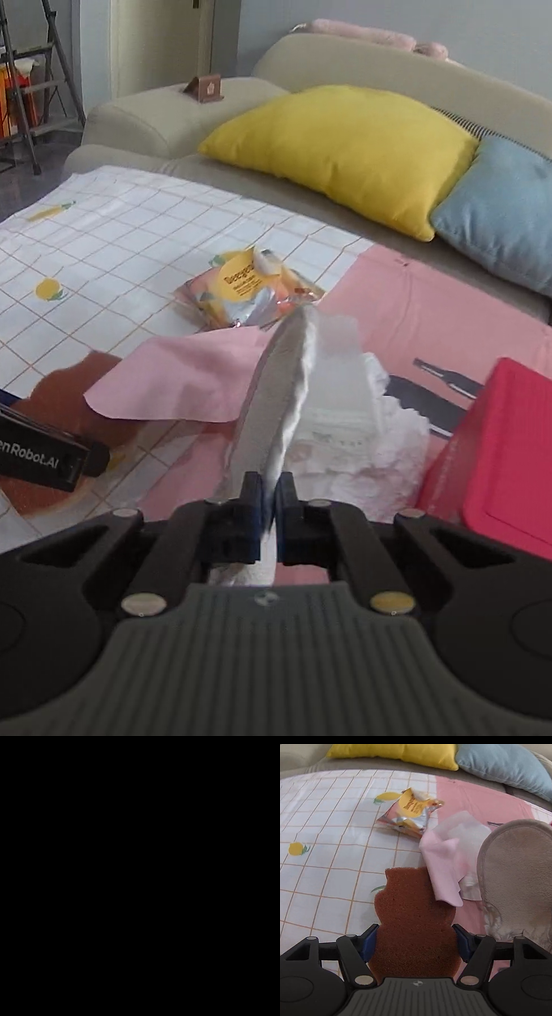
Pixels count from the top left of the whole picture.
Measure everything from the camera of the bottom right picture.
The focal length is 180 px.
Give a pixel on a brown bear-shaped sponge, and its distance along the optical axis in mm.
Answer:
(414, 907), 150 mm

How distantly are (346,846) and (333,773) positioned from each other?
316 mm

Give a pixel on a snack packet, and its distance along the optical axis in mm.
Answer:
[409,813], 287 mm

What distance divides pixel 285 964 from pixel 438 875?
0.13 metres

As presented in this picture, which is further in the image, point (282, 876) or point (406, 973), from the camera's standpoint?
point (282, 876)

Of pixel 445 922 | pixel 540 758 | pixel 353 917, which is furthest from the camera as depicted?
pixel 540 758

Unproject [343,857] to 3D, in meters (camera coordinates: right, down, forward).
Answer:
(-0.115, -0.037, 0.270)

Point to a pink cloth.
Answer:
(441, 868)

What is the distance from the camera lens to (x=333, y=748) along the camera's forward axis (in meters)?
0.44

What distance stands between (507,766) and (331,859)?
573 millimetres

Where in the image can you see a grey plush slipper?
[523,878]

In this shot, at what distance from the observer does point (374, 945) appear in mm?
128

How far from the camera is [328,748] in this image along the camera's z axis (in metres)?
0.57

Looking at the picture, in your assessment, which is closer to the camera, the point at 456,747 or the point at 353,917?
the point at 353,917

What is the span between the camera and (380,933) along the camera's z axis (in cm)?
13.7

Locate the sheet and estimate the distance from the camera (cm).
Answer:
(320, 844), 27.9 cm

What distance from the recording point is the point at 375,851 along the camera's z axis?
28.2 cm

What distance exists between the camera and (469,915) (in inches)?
9.55

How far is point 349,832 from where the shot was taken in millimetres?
300

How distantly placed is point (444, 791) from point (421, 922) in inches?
14.58

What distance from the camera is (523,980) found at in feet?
0.17

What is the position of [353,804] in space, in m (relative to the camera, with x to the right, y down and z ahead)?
(-0.133, -0.162, 0.345)
